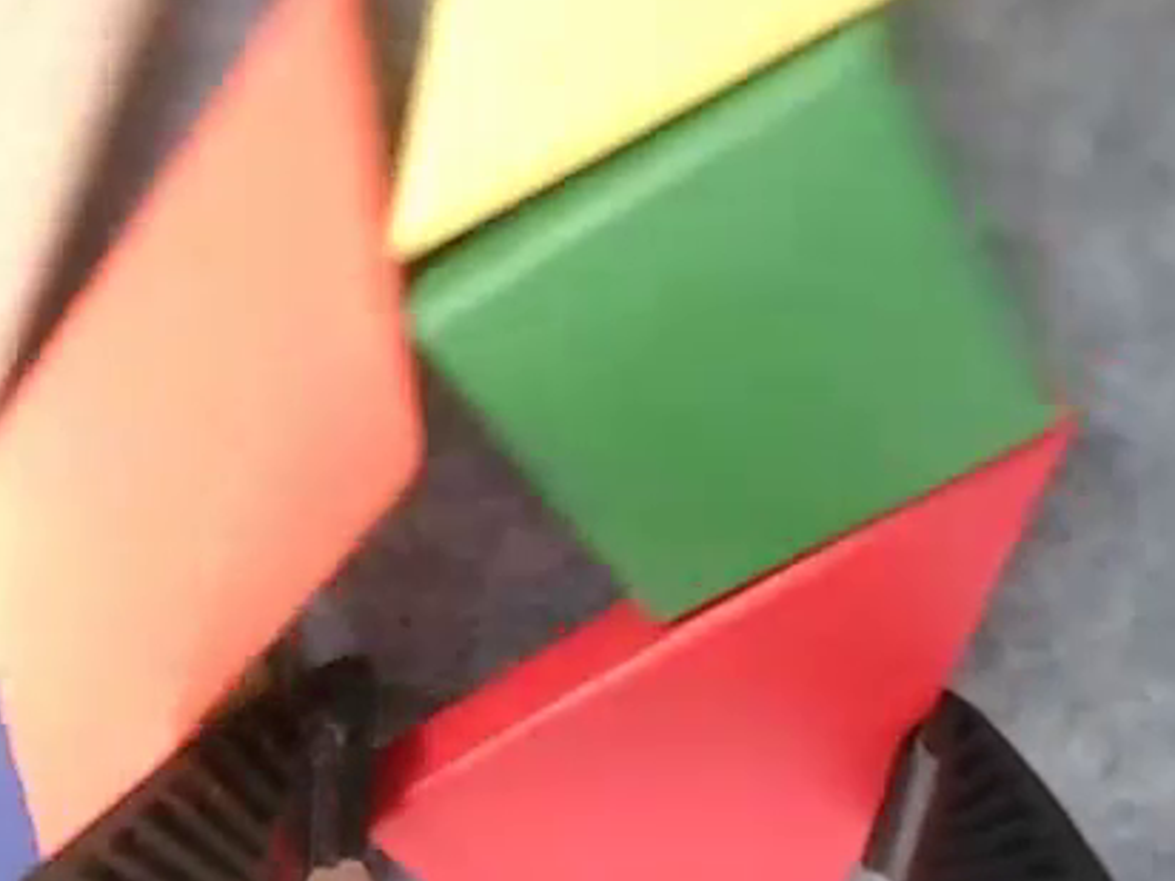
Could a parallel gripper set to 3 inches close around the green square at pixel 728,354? Yes
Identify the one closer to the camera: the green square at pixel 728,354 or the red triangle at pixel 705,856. The green square
